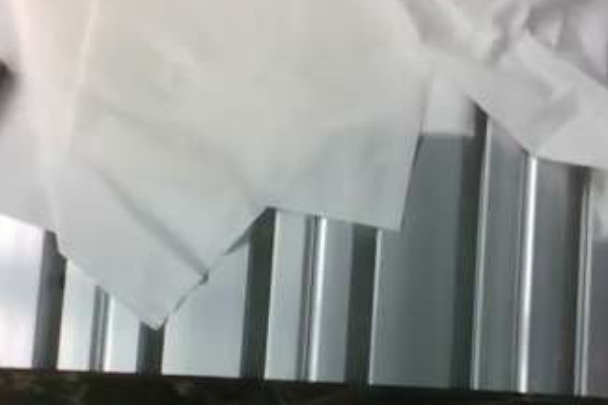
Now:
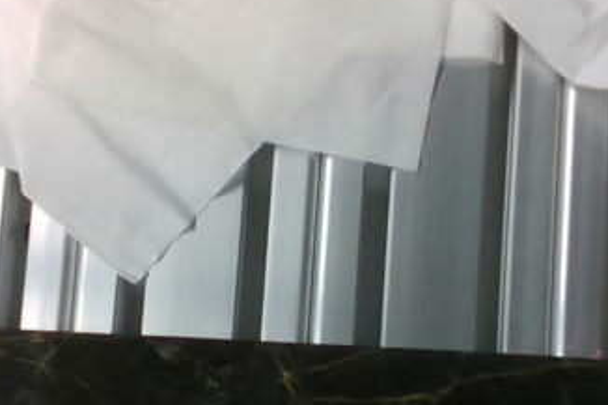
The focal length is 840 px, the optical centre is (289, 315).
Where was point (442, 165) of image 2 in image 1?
[422, 225]
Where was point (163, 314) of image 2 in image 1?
[180, 356]
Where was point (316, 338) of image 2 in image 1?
[312, 377]
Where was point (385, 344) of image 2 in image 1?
[372, 381]
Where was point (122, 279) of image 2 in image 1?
[144, 325]
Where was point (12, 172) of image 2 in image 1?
[49, 233]
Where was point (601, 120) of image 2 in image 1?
[560, 186]
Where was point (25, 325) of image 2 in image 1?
[61, 366]
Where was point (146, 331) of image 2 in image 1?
[165, 370]
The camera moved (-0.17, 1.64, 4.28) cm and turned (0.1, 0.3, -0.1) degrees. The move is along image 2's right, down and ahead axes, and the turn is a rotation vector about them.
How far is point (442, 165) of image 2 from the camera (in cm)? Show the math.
Match in image 1: (422, 225)
Lens distortion: small
With the camera's turn undone = (422, 225) rotated by (-0.1, -0.3, 0.1) degrees = (418, 227)
Shift in y = 227 - 165 = 62 px
Pixels from centre = 227 - 315 = -88 px
Depth = (focal length · move down - pixels from centre · move ahead) / shift = (840 · 1.64 - (-88) · 4.28) / 62 = (1377.6 - (-376.64)) / 62 = 1754.24 / 62 = 28.3 cm
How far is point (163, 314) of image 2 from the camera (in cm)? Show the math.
Match in image 1: (180, 356)
Lens distortion: small
With the camera's turn undone = (180, 356) rotated by (-0.1, -0.3, 0.1) degrees = (175, 357)
Shift in y = 357 - 314 = 43 px
Pixels from centre = 357 - 315 = 42 px
Depth = (focal length · move down - pixels from centre · move ahead) / shift = (840 · 1.64 - 42 · 4.28) / 43 = (1377.6 - 179.76) / 43 = 1197.84 / 43 = 27.9 cm
